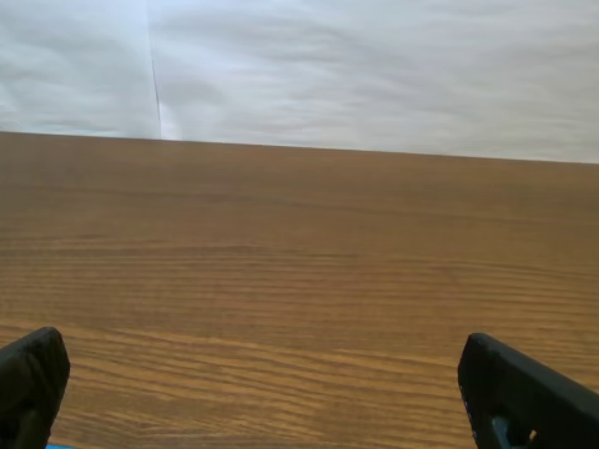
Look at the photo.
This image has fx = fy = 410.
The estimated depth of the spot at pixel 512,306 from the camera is 14.9 inches.
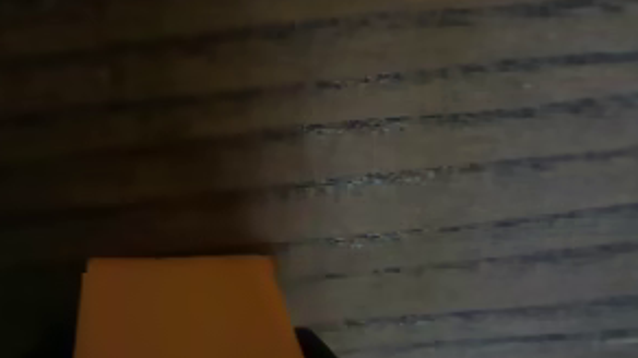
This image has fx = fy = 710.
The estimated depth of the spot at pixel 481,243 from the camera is 4.3 inches.
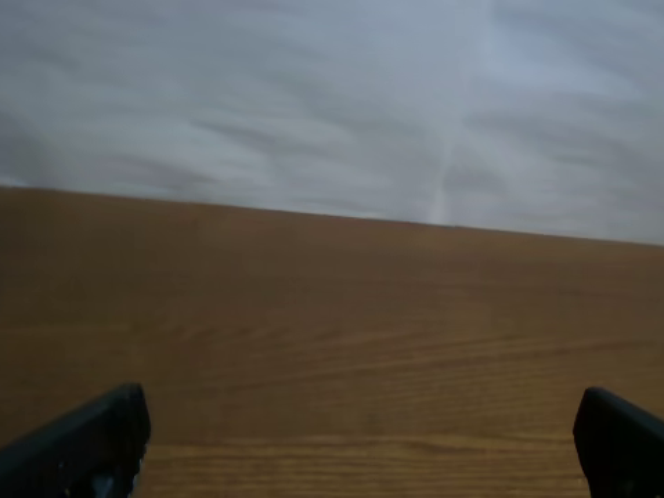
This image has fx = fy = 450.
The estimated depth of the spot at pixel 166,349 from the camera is 15.1 inches.
